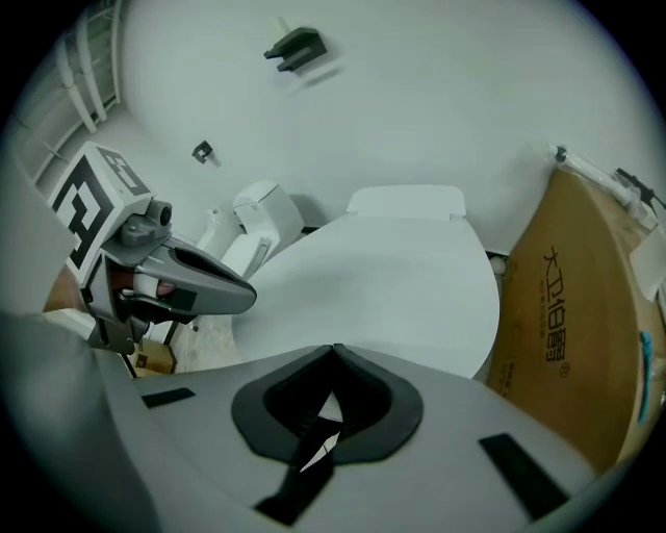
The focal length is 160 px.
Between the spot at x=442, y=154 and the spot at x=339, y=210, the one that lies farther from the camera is the spot at x=339, y=210.
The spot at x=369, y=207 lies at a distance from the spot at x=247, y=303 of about 20 inches.
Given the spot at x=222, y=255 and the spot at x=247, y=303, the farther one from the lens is the spot at x=222, y=255.
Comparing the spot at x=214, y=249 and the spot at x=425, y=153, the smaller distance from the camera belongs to the spot at x=425, y=153.
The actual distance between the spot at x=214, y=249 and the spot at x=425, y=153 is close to 69 inches.
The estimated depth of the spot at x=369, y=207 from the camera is 20 inches.
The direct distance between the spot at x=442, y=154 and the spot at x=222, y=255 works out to 72 inches.
